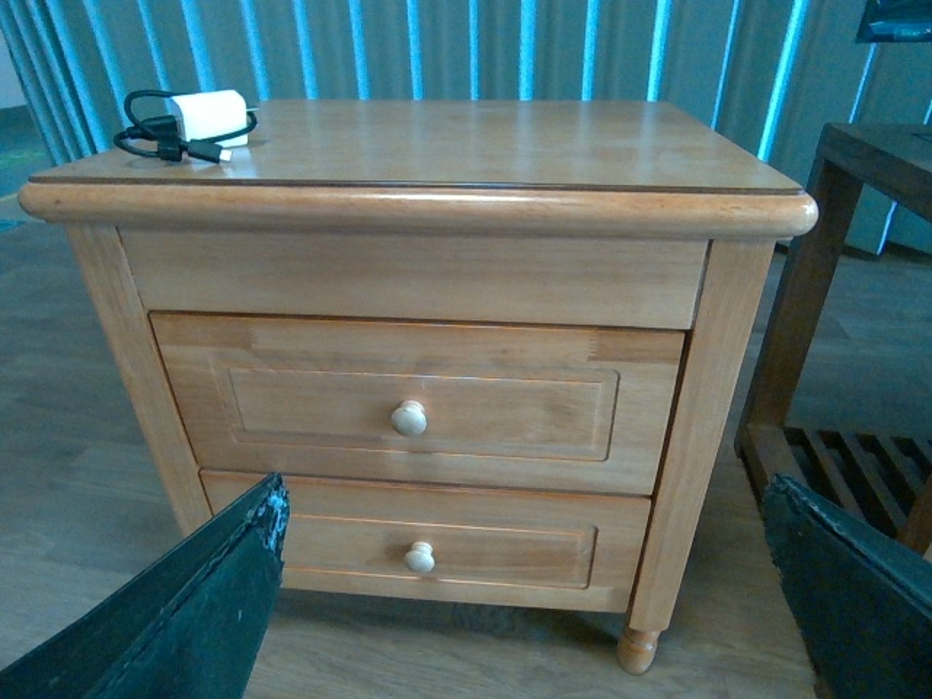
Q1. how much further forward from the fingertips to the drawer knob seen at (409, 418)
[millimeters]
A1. Roughly 255 millimeters.

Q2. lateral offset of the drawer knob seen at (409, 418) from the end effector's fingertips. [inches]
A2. I'd say 1.9 inches left.

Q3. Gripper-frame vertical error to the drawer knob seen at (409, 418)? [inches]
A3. Shift 6.8 inches down.

